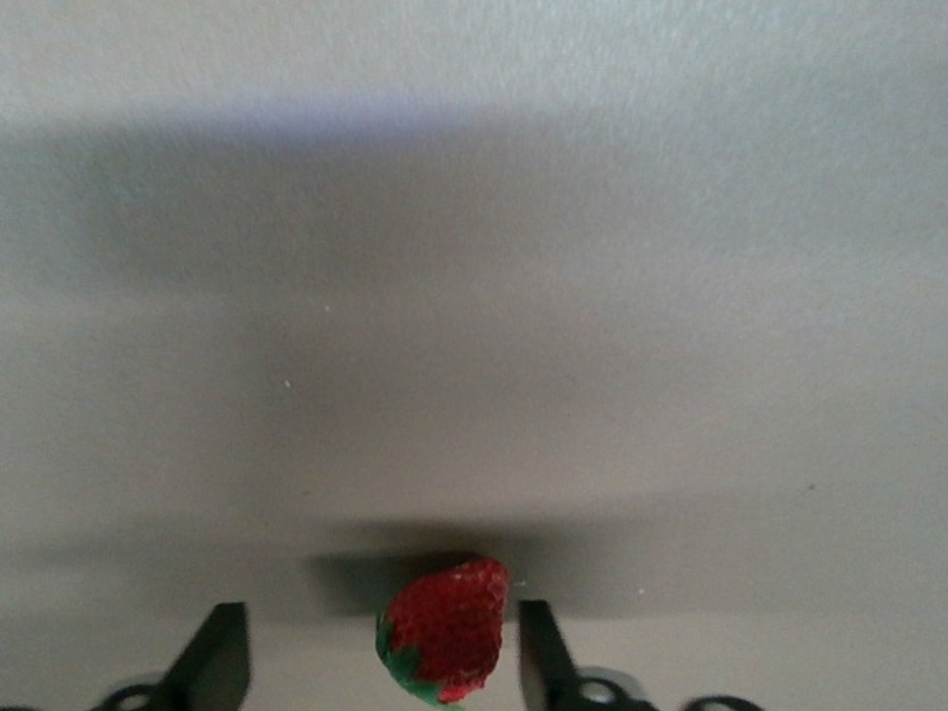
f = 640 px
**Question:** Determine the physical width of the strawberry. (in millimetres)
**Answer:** 27

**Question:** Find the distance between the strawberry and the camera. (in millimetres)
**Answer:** 146

